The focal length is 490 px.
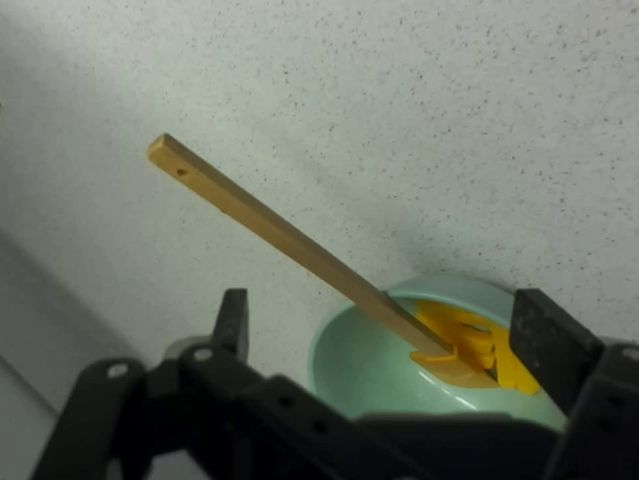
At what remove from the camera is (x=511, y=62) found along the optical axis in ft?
0.892

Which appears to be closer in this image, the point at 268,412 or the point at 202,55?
the point at 268,412

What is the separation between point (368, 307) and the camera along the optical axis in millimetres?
283

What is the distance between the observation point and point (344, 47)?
1.013 feet

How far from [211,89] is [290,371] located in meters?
0.268

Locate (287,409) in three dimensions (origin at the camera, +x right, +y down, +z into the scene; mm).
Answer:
(-6, 31, 89)

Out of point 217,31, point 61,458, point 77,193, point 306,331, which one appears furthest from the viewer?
point 77,193

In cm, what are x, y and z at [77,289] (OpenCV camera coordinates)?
(-31.0, 6.4, 60.4)

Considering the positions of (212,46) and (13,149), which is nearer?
(212,46)

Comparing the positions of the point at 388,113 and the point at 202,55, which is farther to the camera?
the point at 202,55

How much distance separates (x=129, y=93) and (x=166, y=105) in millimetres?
42

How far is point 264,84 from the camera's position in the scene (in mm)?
346

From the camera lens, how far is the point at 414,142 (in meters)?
0.315

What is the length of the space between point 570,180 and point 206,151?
0.866 ft

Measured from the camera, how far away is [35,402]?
64.2cm

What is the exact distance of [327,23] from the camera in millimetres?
307

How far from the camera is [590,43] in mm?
253

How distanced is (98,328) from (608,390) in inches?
24.98

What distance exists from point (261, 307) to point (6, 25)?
363mm

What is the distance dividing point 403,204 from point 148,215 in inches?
10.28

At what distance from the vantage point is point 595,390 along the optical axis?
0.098 meters

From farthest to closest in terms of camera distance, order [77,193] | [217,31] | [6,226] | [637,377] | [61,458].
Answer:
[6,226] > [77,193] > [217,31] > [637,377] > [61,458]

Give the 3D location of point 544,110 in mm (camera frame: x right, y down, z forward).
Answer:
(121, -70, 275)
